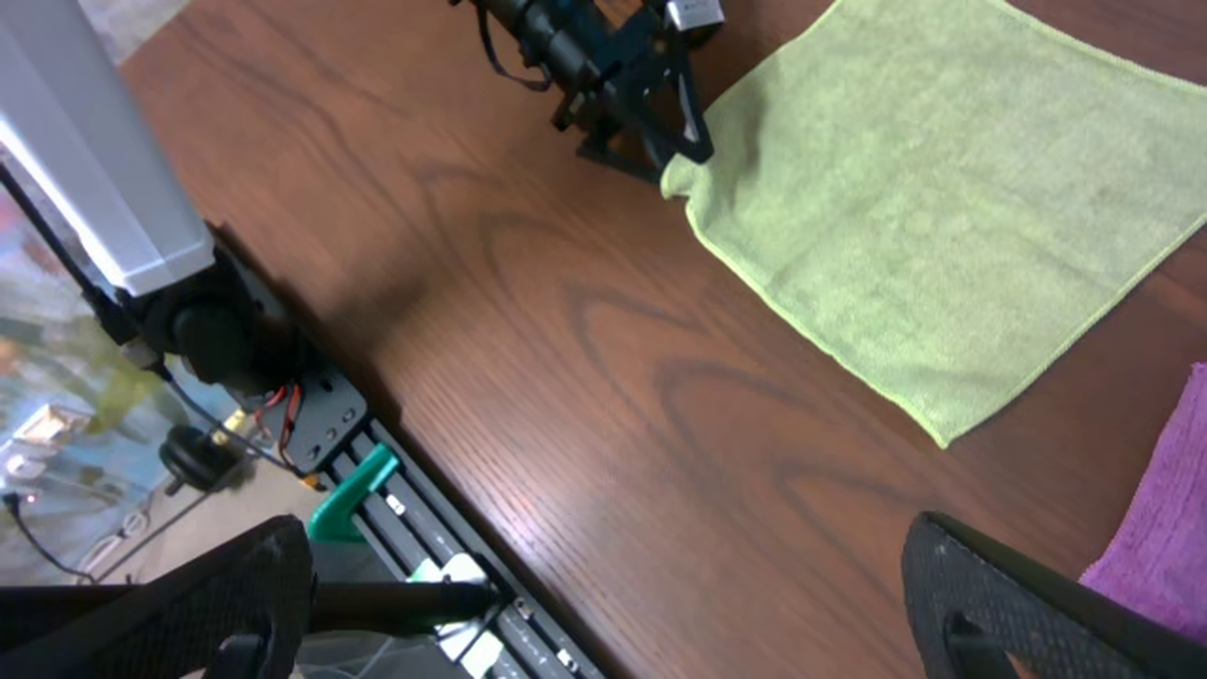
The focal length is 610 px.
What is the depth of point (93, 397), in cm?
126.4
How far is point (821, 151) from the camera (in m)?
0.464
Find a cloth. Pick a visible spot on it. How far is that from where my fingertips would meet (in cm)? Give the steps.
Where the fingertips would meet: at (596, 561), depth ≈ 9.5 cm
Cloth: at (949, 187), depth ≈ 42.9 cm
Forward = object depth - fingertip depth = 42.9 - 9.5 = 33.4 cm
Right of the fingertips ≈ 24.9 cm
Down from the fingertips ≈ -14.0 cm
Total distance = √(forward² + right² + down²) = √(33.4² + 24.9² + (-14.0)²) = 43.9 cm
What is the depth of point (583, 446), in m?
0.429
